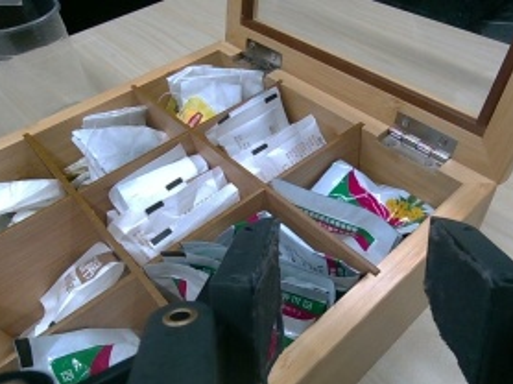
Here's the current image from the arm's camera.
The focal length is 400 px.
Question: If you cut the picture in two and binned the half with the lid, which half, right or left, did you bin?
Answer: right

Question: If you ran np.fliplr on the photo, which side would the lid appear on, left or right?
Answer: left

